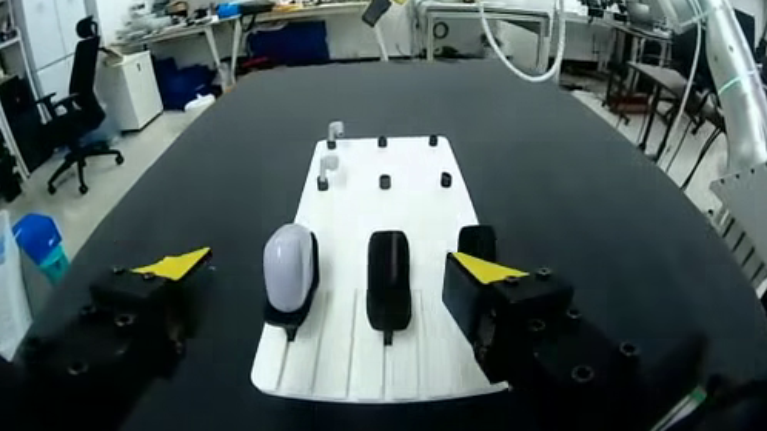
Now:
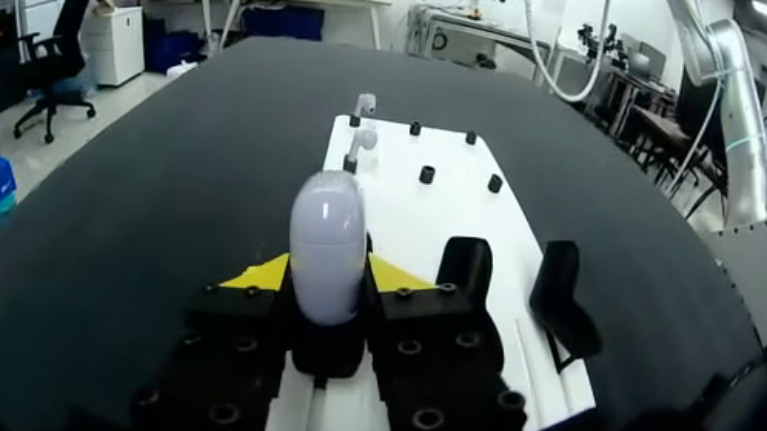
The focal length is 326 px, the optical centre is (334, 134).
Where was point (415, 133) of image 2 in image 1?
[382, 145]
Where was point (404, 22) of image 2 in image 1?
[404, 17]
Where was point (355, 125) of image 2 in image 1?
[331, 147]
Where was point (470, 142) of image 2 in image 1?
[432, 144]
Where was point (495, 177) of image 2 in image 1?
[445, 175]
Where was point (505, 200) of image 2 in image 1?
[456, 192]
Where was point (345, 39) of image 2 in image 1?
[351, 44]
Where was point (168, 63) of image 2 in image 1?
[185, 99]
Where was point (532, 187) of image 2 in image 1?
[485, 175]
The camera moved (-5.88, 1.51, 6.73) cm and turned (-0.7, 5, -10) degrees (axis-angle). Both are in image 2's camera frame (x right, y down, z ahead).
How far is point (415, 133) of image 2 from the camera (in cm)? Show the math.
Match in image 1: (382, 145)
Lens distortion: small
Corrected for the turn = (382, 145) rotated by (0.7, -5, 10) degrees = (351, 147)
Disparity in x = 351 - 415 = -64 px
Pixels from centre = 351 - 334 = 17 px
Depth = (focal length × move right - pixels from centre × move ahead) / disparity = (326 × (-5.88) - 17 × 6.73) / (-64) = (-1916.88 - 114.41) / (-64) = -2031.29 / (-64) = 31.7 cm
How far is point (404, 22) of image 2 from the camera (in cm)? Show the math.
Match in image 1: (404, 17)
Lens distortion: too large to triangulate
Estimated depth ≈ 288.1 cm
